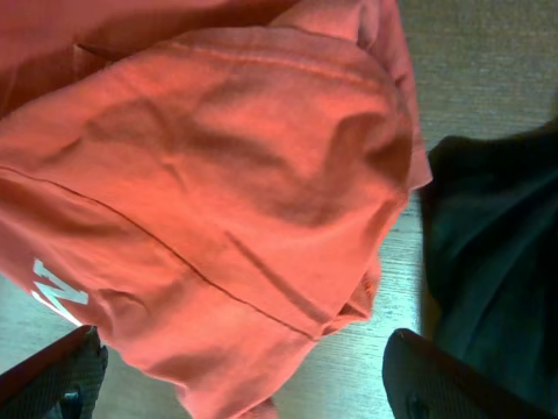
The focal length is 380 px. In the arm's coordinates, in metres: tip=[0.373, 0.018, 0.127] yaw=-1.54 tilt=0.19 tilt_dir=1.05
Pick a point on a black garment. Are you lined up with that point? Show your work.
Black garment: at (521, 196)
Where the gripper would land: (283, 194)
Error right in the picture ≈ 0.115 m
Error up in the picture ≈ 0.011 m
Picture right, in the arm's axes = (cos(yaw), sin(yaw)) = (cos(-1.54), sin(-1.54)) = (0.031, -1.000)
Picture up, in the arm's axes = (-sin(yaw), cos(yaw)) = (1.000, 0.031)
Move = error right * picture right + error up * picture up = 0.115 * (0.031, -1.000) + 0.011 * (1.000, 0.031) = (0.015, -0.115) m
New position = tip + move = (0.373, 0.018) + (0.015, -0.115) = (0.388, -0.097) m
Distance to move = sqrt(0.015^2 + (-0.115)^2) = 0.116 m
Lined up (within 0.02 m)? 0.116 >= 0.02, so no
